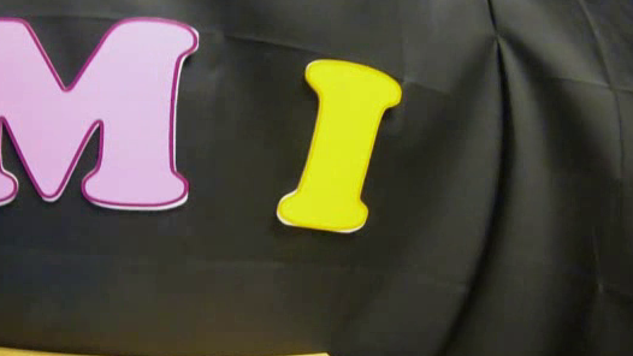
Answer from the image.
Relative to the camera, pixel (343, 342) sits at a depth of 72.4 centimetres.
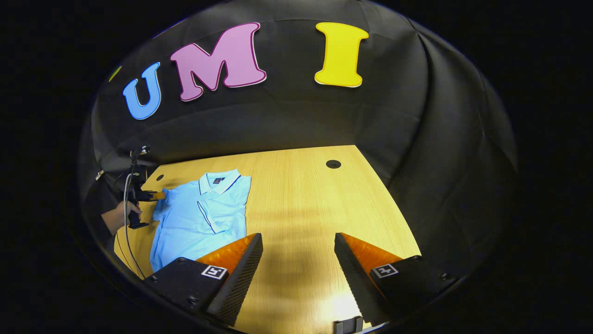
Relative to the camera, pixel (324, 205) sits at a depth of 36.8 centimetres.
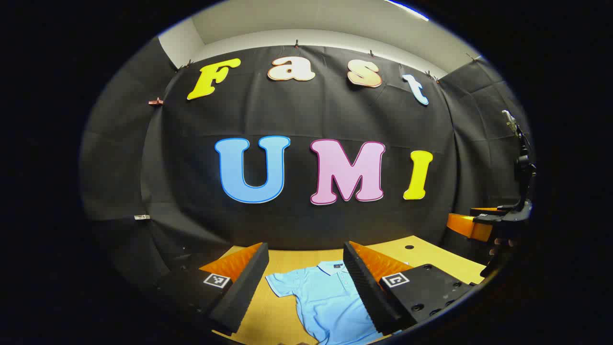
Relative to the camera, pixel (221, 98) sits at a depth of 57.7 centimetres.
